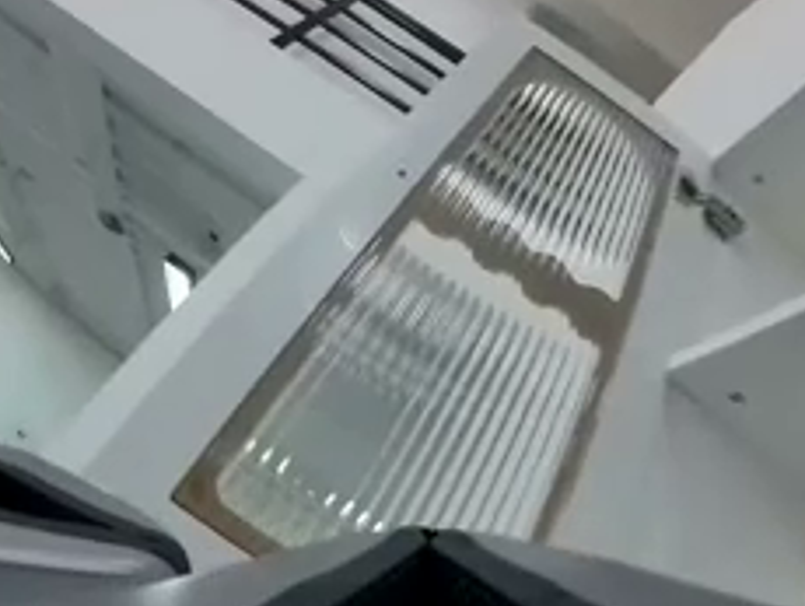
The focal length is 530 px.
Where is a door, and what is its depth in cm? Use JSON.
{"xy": [439, 331], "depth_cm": 36.1}
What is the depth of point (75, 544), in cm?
10.5
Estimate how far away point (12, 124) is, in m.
2.961
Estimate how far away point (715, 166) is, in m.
0.580
